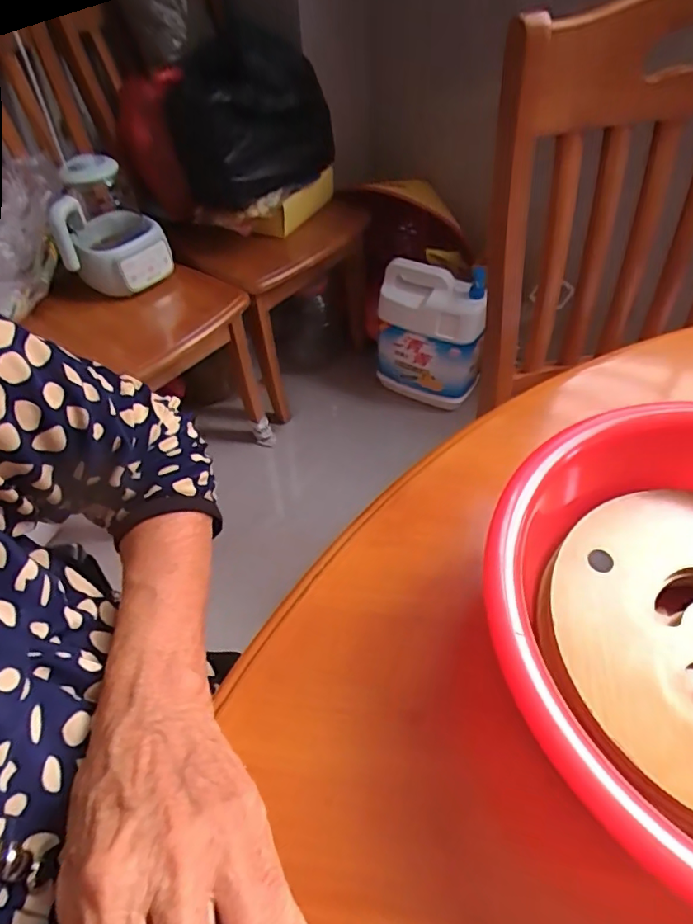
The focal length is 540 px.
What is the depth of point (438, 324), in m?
1.291
